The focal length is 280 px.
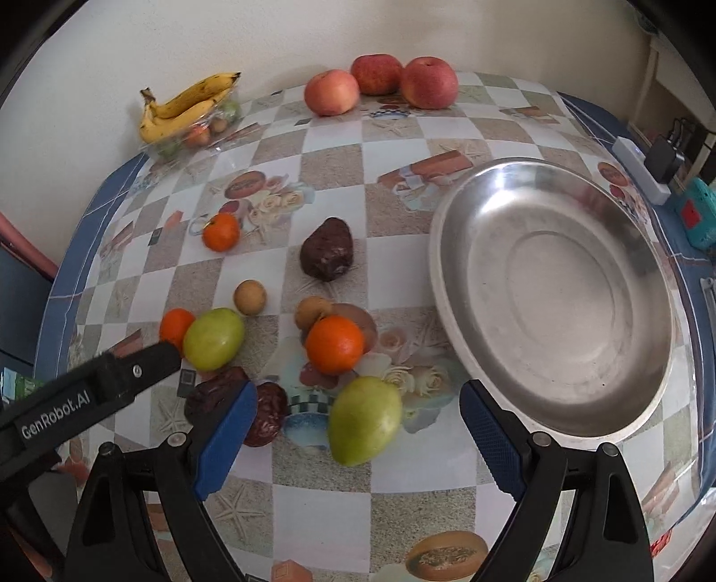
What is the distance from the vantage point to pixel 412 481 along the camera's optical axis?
142 millimetres

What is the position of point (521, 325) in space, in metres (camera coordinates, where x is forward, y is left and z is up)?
(0.167, -0.115, -0.012)

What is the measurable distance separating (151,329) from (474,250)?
0.983 ft

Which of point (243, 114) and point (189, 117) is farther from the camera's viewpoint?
point (243, 114)

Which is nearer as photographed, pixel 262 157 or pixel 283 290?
pixel 283 290

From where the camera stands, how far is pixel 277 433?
0.494ft

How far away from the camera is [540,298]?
17.2 cm

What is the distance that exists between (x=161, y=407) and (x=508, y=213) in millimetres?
344

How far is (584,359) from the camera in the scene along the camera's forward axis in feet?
0.49

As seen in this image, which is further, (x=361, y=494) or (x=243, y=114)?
(x=243, y=114)

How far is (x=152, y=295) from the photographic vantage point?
0.23m

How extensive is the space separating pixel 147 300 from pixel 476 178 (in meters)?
0.33

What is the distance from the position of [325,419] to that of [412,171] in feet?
0.72

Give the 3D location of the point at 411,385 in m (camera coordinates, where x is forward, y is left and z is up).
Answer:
(0.166, -0.034, -0.049)

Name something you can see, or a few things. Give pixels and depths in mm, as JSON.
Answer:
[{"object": "pear", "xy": [365, 421], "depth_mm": 130}]

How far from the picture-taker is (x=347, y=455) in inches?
5.12

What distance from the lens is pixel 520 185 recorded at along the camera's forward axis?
0.19 m

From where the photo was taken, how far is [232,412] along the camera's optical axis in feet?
0.28
